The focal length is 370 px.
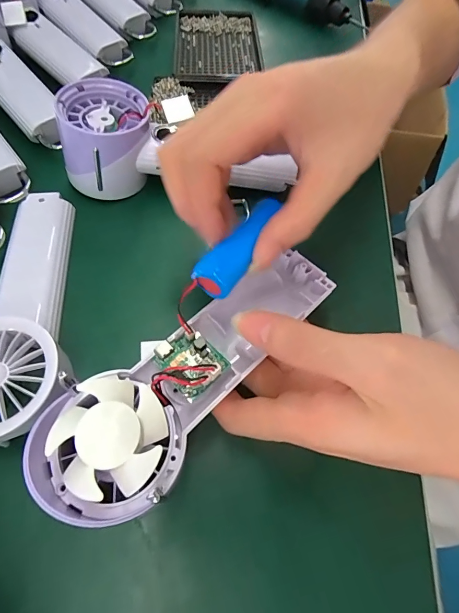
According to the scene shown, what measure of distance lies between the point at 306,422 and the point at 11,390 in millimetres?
141

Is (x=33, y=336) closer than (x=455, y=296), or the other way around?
(x=33, y=336)

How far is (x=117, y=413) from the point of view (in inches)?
6.16

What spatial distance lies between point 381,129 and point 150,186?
17.1 cm

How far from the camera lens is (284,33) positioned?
458 millimetres

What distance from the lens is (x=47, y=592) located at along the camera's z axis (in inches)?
6.89

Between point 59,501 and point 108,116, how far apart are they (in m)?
0.23

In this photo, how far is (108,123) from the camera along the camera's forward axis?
0.24 metres

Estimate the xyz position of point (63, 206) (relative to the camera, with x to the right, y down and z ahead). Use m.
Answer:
(-0.121, -0.073, 0.256)

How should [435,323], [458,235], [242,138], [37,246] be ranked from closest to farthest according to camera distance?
[242,138]
[37,246]
[458,235]
[435,323]

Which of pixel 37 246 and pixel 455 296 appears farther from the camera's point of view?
pixel 455 296

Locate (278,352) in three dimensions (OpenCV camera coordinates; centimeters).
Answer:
(2.1, 2.0, 16.6)

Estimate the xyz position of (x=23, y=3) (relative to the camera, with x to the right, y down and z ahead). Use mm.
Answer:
(-201, -295, 325)

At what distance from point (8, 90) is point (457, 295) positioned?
41.0 cm

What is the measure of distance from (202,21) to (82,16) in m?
0.13

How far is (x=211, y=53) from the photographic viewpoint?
37.3cm

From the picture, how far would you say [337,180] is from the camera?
0.17m

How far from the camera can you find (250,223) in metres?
0.19

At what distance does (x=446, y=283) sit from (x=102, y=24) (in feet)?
1.41

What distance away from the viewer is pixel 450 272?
28.9 cm

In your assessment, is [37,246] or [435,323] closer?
[37,246]

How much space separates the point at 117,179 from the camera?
0.843 ft

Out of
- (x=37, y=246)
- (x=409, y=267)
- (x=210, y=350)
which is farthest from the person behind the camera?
(x=409, y=267)
